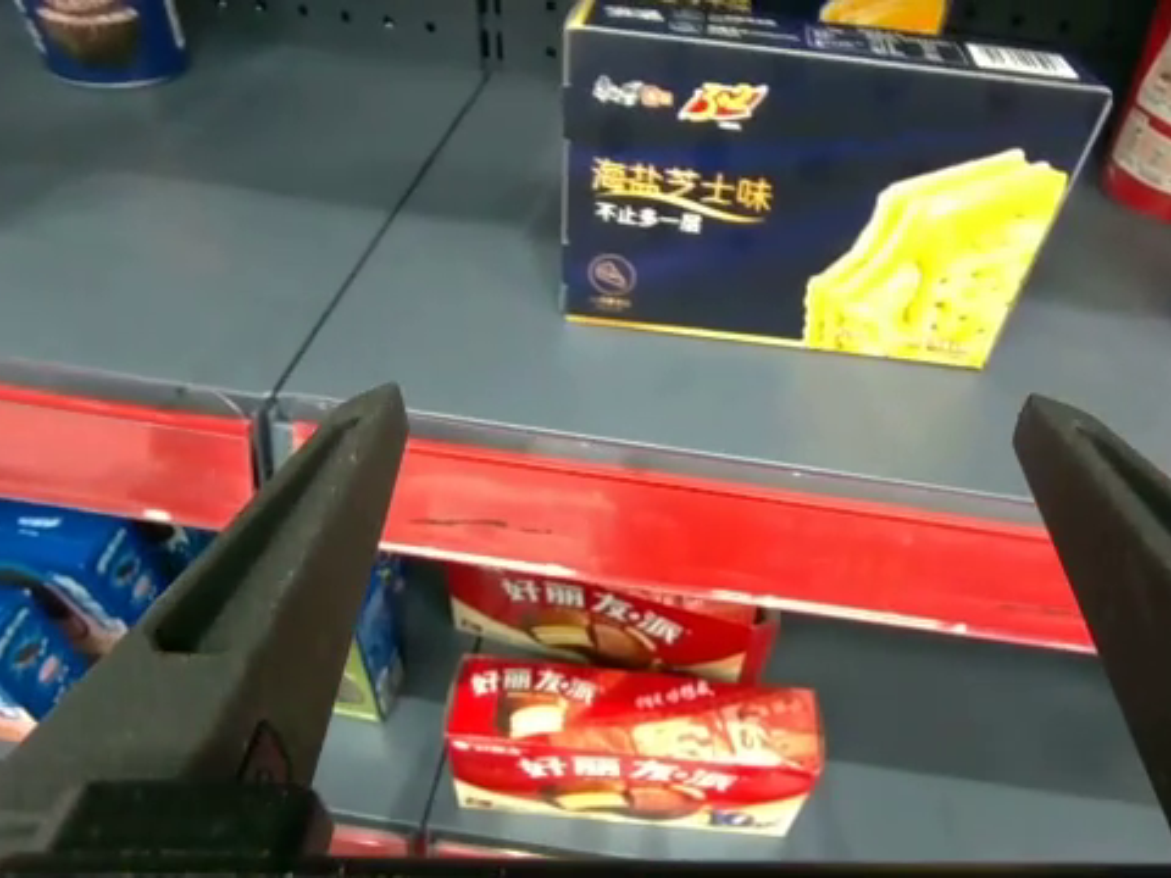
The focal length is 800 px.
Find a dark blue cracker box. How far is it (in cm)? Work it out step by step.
Position in the image: (823, 218)
Edge pixels: (563, 141), (1065, 200)
Span in the image = √((1065 − 563)² + (200 − 141)²) = 505 px
Actual span ≈ 16.8 cm
Distance from the camera = focal length × actual span / span in the image = 800 × 16.8 / 505 = 26.6 cm
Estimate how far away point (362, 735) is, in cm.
61.5
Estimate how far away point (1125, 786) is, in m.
0.644
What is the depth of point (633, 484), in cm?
26.5
